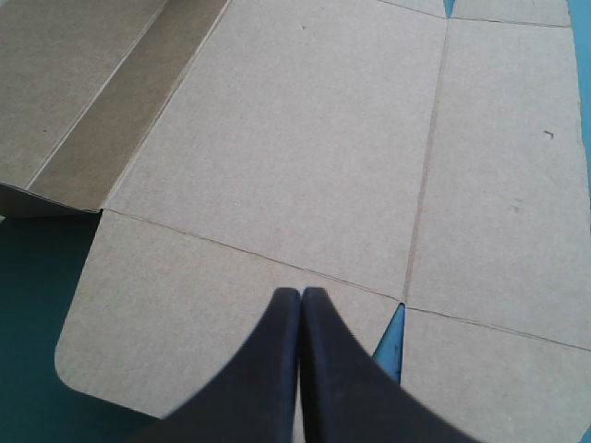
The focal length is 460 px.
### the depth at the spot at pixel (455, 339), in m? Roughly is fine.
Looks like 0.25 m.

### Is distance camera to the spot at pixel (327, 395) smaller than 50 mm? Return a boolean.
False

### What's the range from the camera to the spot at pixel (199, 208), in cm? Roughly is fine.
Somewhere near 31 cm.

